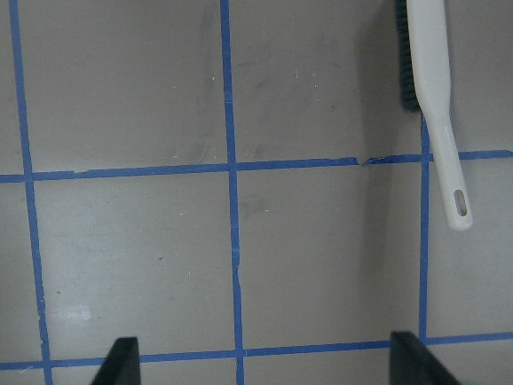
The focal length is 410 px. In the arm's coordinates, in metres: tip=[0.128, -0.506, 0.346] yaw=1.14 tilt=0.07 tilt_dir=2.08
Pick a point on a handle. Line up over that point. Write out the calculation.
Handle: pixel (446, 161)
Where the gripper would land: (232, 228)
Error right in the image ≈ 0.225 m
Error up in the image ≈ 0.076 m
Image right, in the arm's axes = (cos(yaw), sin(yaw)) = (cos(1.14), sin(1.14)) = (0.418, 0.909)
Image up, in the arm's axes = (-sin(yaw), cos(yaw)) = (-0.909, 0.418)
Move = error right · image right + error up · image up = 0.225 · (0.418, 0.909) + 0.076 · (-0.909, 0.418) = (0.025, 0.236) m
New position = tip + move = (0.128, -0.506) + (0.025, 0.236) = (0.153, -0.270) m
Length of the move = √(0.025² + 0.236²) = 0.237 m
Lined up before moving (within 0.02 m)? 0.237 ≥ 0.02, so no
